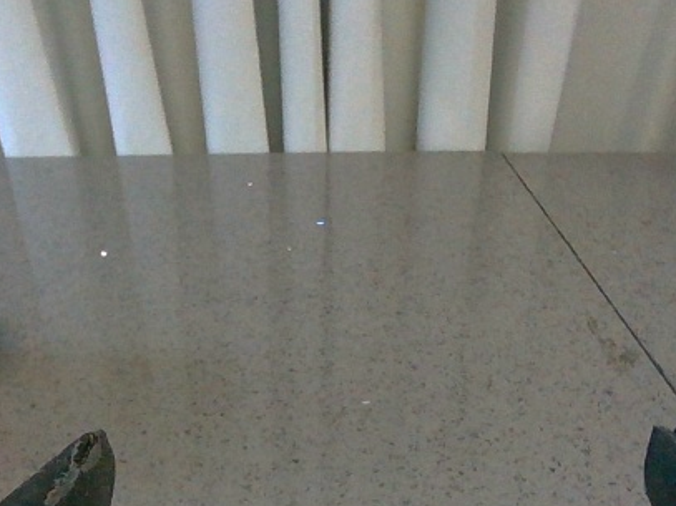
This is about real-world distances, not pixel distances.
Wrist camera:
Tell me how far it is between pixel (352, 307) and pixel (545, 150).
412 mm

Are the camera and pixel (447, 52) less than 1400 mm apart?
Yes

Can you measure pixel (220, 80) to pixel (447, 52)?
237 mm

